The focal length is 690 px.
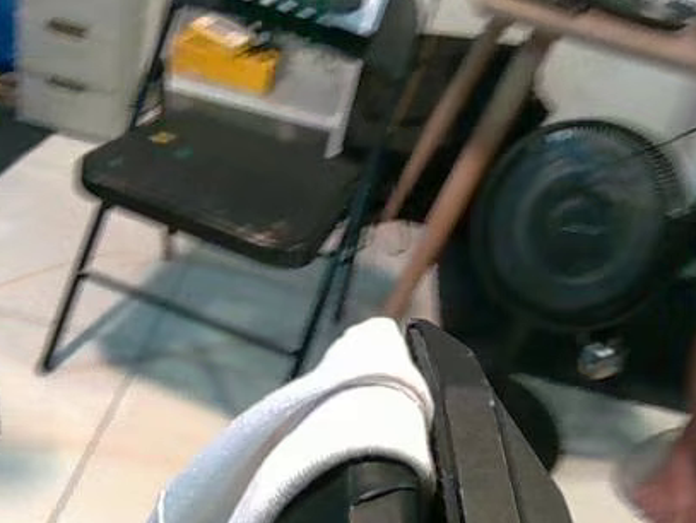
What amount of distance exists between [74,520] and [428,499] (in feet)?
3.31

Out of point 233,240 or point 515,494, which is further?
point 233,240

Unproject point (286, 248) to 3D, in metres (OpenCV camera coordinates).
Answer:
(-0.084, -0.018, 0.935)

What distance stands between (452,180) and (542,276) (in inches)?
9.30

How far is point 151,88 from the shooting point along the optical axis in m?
1.22

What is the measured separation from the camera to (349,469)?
0.07m

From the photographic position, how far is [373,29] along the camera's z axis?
3.452 feet

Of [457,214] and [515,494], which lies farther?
[457,214]

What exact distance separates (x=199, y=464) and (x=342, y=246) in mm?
1018

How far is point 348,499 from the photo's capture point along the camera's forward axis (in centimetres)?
6.9

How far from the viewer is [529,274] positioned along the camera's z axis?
1036 millimetres

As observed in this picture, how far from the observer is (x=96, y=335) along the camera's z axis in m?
1.26

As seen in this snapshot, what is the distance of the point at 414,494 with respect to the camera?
0.07 metres

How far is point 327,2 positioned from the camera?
105.7 cm

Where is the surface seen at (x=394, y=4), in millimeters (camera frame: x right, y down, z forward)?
(69, -388, 1042)

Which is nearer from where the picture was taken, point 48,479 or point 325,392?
point 325,392

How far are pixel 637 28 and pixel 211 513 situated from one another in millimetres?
1155

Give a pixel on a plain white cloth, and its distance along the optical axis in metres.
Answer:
(253,511), 0.075 metres
